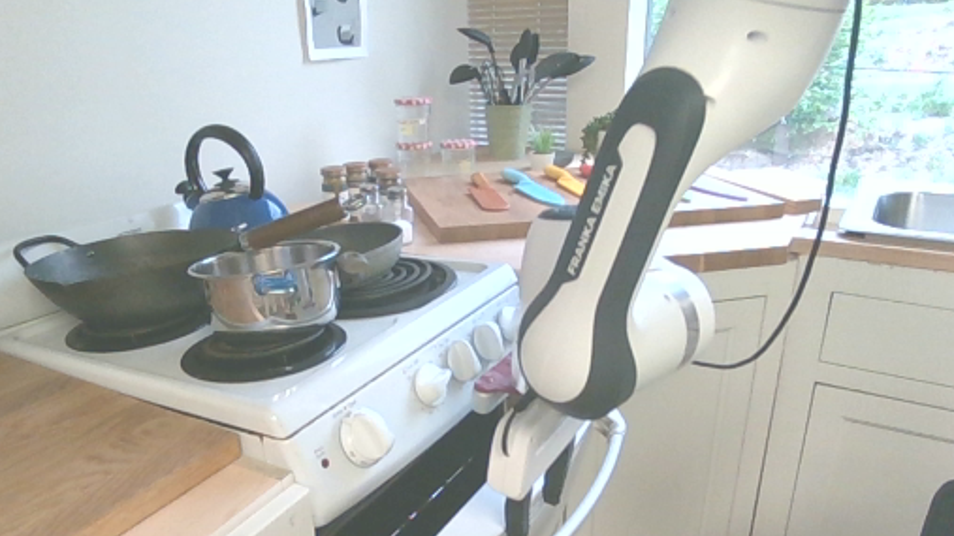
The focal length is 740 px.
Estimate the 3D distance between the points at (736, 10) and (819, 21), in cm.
5.2
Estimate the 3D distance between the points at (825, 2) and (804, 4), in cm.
1.5
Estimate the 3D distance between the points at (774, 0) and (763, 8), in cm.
0.7
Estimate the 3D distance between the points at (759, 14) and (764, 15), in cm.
0.4
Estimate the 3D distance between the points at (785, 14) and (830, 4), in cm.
3.1
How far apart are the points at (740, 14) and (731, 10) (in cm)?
0.6
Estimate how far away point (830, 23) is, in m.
0.48
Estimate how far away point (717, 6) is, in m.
0.48
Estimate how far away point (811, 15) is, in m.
0.47
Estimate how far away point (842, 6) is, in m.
0.48
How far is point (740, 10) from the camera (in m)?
0.47
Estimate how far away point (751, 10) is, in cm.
46.6
